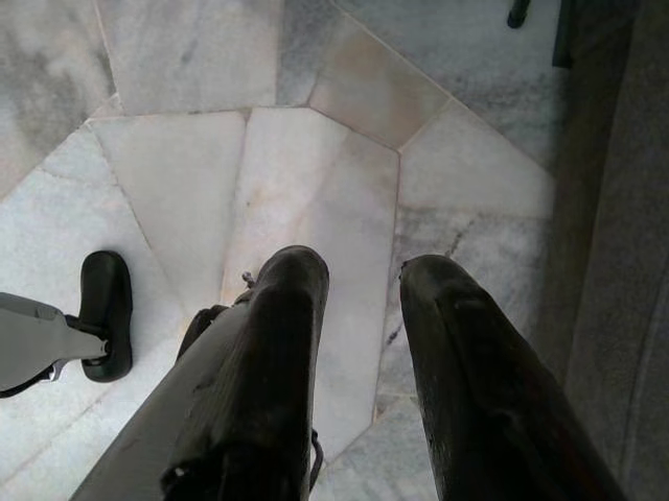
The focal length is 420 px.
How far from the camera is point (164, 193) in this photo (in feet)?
2.108

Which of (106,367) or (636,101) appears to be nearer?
(636,101)

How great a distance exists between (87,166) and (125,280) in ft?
0.604

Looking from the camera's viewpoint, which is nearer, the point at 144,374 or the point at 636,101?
the point at 636,101

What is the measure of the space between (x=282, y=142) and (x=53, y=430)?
0.574 m

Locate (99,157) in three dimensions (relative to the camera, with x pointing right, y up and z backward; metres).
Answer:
(-0.355, 0.139, -0.640)

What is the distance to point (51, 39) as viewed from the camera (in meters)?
0.633

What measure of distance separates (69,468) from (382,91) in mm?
763

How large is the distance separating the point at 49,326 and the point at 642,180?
61.2 cm

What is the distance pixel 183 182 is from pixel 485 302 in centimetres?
63.3

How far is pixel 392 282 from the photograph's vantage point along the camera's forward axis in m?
0.653

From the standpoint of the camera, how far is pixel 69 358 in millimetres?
534

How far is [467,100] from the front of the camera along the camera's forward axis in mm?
640

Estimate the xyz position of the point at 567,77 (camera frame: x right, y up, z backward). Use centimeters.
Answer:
(35.8, 26.1, -63.7)

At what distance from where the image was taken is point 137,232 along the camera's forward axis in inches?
25.36

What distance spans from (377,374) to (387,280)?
14.8 cm

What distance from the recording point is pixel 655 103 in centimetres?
34.2

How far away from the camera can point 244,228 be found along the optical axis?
2.119 ft

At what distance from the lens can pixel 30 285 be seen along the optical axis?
648mm

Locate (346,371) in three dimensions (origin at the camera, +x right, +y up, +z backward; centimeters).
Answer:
(2.1, -19.3, -66.0)
